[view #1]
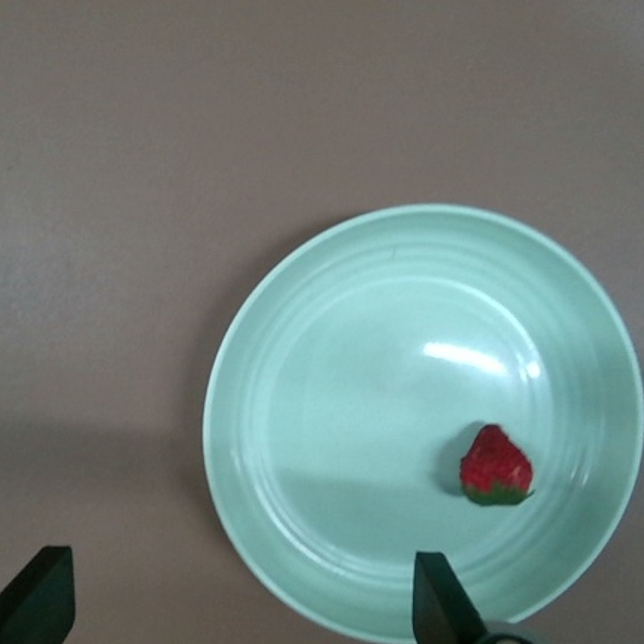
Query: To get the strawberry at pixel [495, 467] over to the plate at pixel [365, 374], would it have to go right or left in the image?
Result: left
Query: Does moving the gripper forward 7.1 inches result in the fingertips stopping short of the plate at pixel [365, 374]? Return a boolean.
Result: false
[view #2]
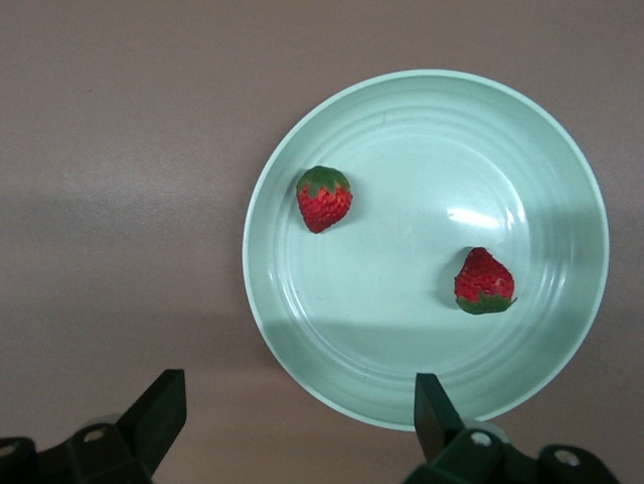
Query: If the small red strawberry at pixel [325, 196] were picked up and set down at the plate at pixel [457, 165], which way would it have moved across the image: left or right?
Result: right
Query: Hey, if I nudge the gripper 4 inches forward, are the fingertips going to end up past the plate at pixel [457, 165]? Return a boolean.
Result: true
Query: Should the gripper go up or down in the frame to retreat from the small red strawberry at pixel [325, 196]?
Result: down
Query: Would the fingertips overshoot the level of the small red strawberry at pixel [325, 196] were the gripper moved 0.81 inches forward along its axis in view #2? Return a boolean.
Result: false
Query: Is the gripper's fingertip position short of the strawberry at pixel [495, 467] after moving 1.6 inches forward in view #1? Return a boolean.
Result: true
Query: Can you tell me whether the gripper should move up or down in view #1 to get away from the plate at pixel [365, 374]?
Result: down
